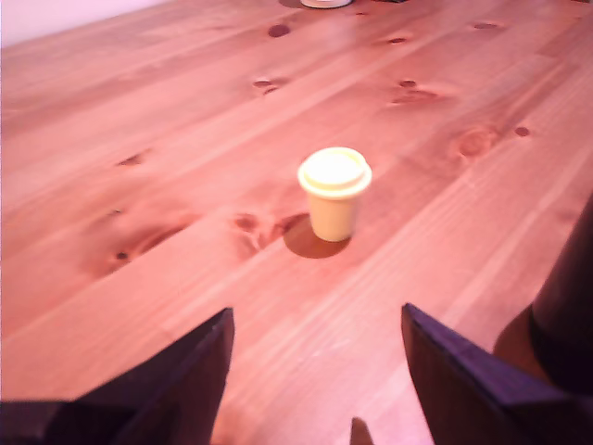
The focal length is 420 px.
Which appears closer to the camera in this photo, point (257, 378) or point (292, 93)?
point (257, 378)

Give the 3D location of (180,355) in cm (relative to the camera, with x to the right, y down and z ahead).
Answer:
(-2.7, 3.1, 10.0)

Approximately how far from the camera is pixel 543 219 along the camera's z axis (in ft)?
0.775

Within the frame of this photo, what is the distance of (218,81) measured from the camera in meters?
0.387

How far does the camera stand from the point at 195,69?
408 millimetres

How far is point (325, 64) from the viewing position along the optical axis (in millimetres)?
407

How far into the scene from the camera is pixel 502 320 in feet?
0.619

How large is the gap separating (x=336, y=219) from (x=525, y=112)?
8.08 inches

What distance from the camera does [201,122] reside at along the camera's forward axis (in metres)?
0.331

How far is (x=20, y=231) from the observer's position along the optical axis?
243mm

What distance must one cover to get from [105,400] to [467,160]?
0.856 feet

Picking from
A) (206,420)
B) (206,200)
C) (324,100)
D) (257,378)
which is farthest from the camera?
(324,100)

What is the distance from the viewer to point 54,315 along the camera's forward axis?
0.651ft

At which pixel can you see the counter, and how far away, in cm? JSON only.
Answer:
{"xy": [139, 111], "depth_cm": 34.7}

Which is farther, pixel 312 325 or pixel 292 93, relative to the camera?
pixel 292 93

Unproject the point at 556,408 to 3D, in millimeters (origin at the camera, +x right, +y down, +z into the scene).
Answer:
(38, 27, 61)

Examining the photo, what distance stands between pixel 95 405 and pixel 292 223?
0.592 feet

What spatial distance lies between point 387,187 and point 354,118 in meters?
0.089
